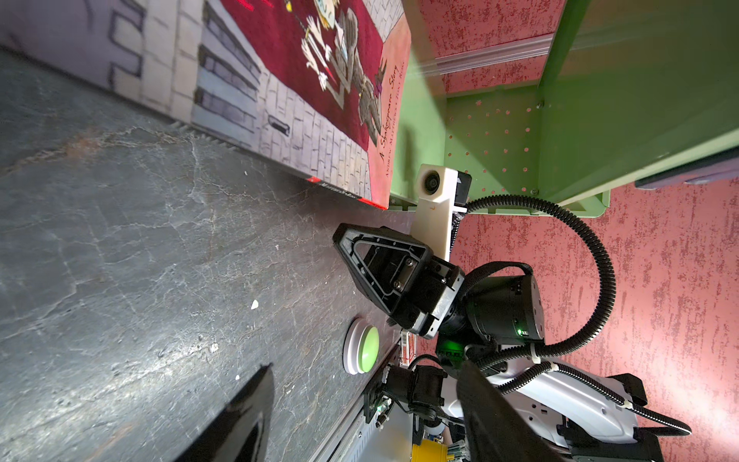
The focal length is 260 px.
<question>At what distance from the camera does the spot at [141, 360] appear?
A. 25.6 cm B. 54.5 cm C. 17.6 cm D. 37.3 cm</question>
<answer>C</answer>
<question>Depth to the spot at [64, 166], please.
A. 7.0 cm B. 9.9 cm C. 14.0 cm</question>
<answer>C</answer>
<question>Which of these two is further from the camera: the spot at [77, 330], the spot at [337, 327]?
A. the spot at [77, 330] B. the spot at [337, 327]</question>
<answer>B</answer>
